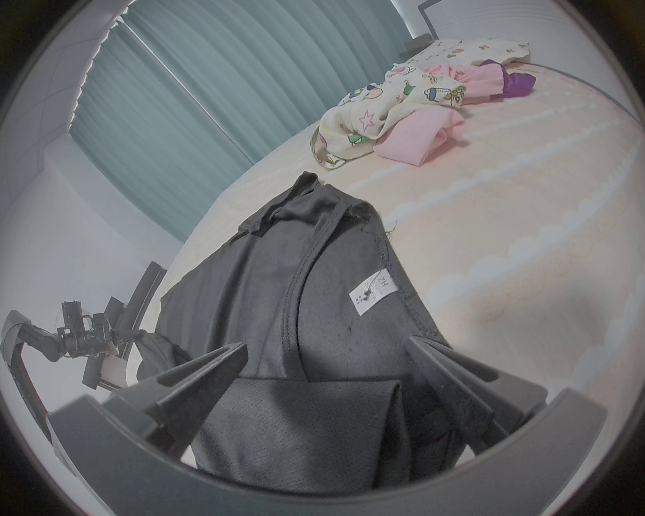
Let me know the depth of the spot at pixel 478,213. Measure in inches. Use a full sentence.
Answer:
Relative to the camera, the spot at pixel 478,213 sits at a depth of 3.9 inches.
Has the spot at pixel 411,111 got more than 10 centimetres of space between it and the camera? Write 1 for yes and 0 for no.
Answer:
1
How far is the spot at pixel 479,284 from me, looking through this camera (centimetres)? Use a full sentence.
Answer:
The estimated depth of the spot at pixel 479,284 from the camera is 7.7 centimetres.
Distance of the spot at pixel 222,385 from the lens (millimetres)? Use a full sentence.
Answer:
From the viewpoint of this photo, the spot at pixel 222,385 is 61 millimetres away.
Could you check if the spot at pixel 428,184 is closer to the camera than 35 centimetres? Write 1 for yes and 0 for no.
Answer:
1
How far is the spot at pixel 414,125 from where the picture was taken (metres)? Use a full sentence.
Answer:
The z-distance from the camera to the spot at pixel 414,125 is 0.153 metres.
